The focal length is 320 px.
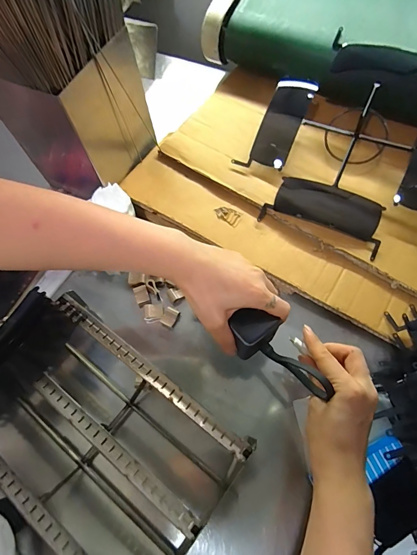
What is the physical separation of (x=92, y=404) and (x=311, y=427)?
1.047 feet

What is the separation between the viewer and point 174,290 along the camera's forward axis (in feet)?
1.574

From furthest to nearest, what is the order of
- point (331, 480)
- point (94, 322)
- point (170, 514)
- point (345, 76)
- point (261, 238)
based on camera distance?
point (345, 76)
point (261, 238)
point (94, 322)
point (170, 514)
point (331, 480)

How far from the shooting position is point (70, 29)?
382mm

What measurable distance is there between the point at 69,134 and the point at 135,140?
17.0cm

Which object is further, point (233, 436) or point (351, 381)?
point (233, 436)

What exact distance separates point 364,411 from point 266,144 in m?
0.485

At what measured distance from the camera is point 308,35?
0.553 m

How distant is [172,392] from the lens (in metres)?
0.361

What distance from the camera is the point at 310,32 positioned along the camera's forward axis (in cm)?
55.7

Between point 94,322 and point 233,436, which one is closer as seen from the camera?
point 233,436

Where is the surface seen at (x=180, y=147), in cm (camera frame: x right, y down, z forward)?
(-4.7, -21.8, 56.2)

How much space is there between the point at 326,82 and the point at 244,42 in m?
0.166

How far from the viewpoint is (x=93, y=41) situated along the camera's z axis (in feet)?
1.338

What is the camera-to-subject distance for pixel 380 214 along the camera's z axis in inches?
18.53

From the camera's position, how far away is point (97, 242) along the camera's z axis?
29.2cm

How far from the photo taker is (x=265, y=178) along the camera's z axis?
0.521 meters

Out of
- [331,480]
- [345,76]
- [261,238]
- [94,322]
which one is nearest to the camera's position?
[331,480]

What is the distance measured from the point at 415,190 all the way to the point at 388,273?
0.628 feet

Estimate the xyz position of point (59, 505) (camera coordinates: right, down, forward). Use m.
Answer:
(-0.189, 0.292, 0.399)

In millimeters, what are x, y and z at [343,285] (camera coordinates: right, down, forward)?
(190, 12, 449)

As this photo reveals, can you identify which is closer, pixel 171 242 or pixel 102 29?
pixel 171 242

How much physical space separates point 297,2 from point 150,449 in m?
0.745
